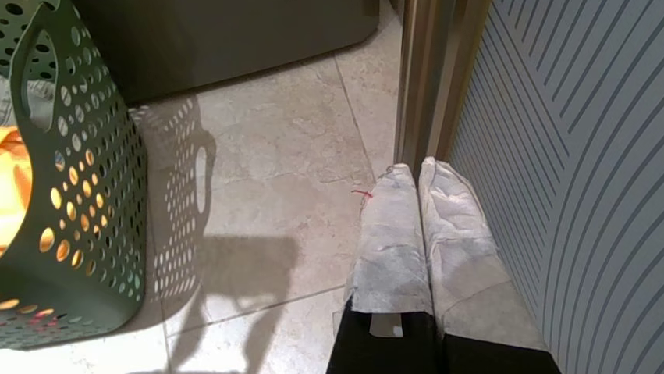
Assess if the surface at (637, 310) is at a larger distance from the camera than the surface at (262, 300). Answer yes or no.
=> No.
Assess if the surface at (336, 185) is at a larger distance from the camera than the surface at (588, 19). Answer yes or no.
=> Yes.
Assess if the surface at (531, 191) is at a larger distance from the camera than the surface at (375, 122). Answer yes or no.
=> No.
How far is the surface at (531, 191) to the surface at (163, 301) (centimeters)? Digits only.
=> 53.4
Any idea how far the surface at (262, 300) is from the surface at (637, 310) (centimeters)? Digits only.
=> 51.6
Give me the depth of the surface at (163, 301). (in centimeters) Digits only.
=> 69.8
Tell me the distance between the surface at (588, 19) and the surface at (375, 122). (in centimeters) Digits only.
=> 56.9
